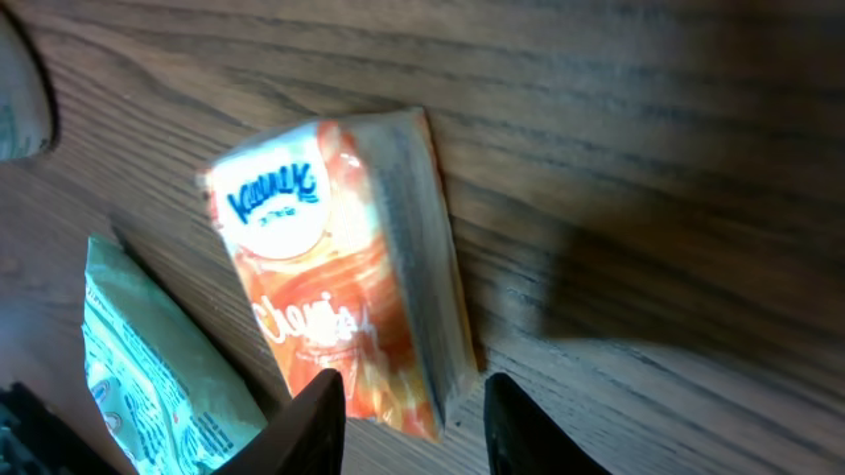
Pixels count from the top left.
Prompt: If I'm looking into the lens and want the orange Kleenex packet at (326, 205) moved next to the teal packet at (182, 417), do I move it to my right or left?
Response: Right.

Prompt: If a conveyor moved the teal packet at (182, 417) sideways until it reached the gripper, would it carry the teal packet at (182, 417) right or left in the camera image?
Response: Right.

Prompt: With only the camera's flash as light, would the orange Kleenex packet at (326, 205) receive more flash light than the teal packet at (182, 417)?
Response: Yes.

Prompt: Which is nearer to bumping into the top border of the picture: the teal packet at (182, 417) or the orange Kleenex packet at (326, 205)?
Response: The orange Kleenex packet.

